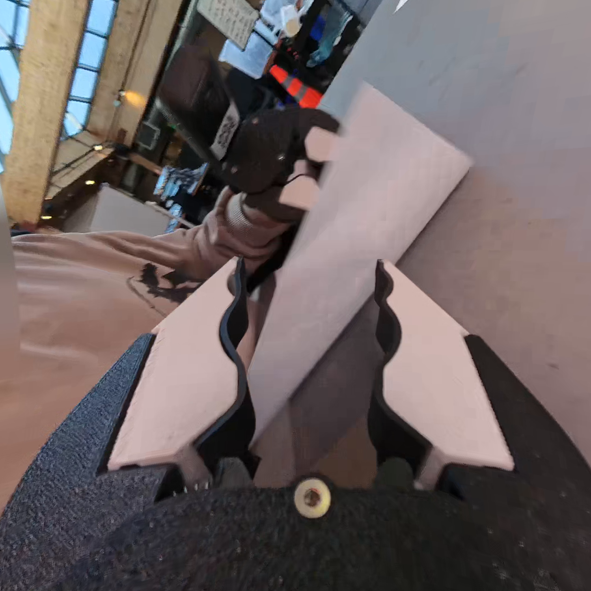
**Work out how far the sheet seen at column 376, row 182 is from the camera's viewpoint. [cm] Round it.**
roughly 19 cm

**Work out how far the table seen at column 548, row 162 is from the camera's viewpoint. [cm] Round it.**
roughly 15 cm

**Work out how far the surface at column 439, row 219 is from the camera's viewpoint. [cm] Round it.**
roughly 20 cm

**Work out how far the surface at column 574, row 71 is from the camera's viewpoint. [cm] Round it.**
roughly 16 cm

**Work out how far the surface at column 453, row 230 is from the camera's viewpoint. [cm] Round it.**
roughly 19 cm

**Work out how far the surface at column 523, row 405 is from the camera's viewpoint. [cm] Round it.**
roughly 7 cm

